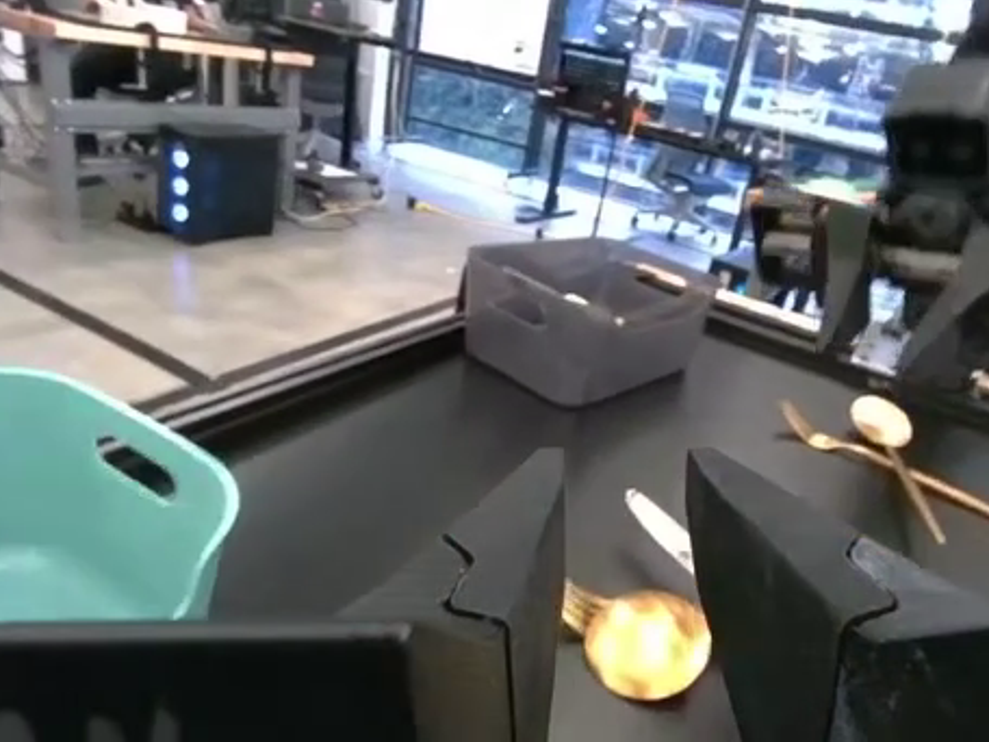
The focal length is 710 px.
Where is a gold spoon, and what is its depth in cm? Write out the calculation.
Pixel: (645, 630)
Edges: (628, 697), (639, 593)
Size in the image = sqrt((639 - 628)^2 + (697 - 593)^2) = 105 px
True size ≈ 4.7 cm
Depth = focal length * true size / size in the image = 710 * 4.7 / 105 = 31.8 cm
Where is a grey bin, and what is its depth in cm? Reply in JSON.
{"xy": [578, 350], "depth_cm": 49.6}
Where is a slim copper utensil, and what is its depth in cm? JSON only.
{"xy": [823, 441], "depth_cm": 53.5}
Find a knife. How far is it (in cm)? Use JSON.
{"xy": [658, 523], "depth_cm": 36.4}
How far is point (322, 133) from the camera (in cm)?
437.6
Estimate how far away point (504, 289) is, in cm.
51.6
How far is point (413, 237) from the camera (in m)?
3.912
